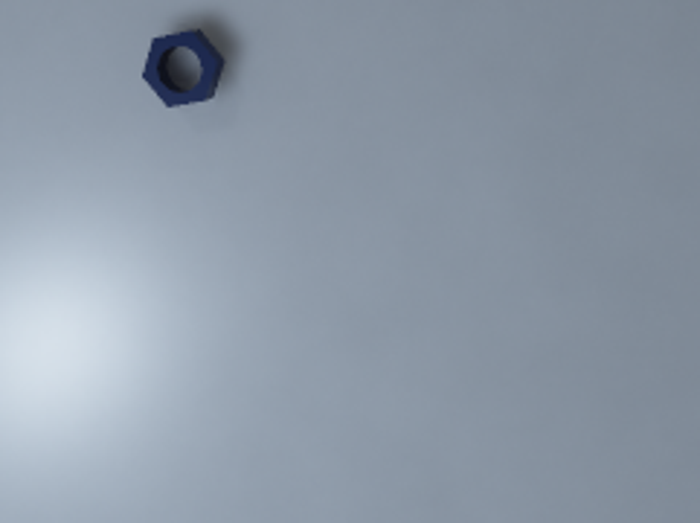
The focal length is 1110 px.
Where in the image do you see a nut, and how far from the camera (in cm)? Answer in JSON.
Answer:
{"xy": [161, 68], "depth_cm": 31.8}

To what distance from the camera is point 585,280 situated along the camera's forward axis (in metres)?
0.32

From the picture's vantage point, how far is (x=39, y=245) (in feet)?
1.12

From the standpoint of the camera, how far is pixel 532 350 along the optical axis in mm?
330

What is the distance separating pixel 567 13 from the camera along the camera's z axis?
0.31m
